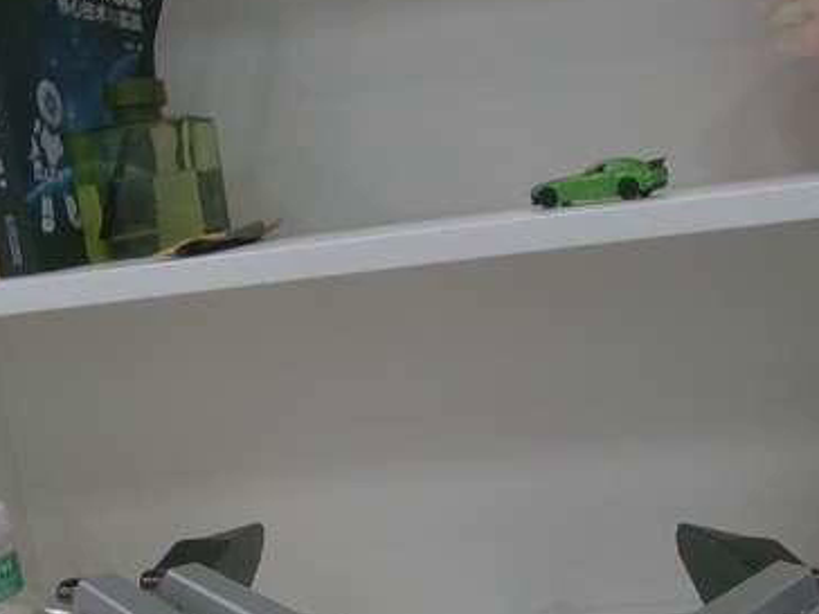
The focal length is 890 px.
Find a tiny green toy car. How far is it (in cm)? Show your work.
Pixel: (626, 178)
Endpoints: (535, 189), (669, 174)
Apparent span = sqrt((669 - 535)**2 + (189 - 174)**2) = 135 px
Real span ~ 7.9 cm
Distance = focal length * real span / apparent span = 890 * 7.9 / 135 = 52.1 cm
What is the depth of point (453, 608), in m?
0.76
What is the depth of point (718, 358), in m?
0.70
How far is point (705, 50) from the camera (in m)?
0.66
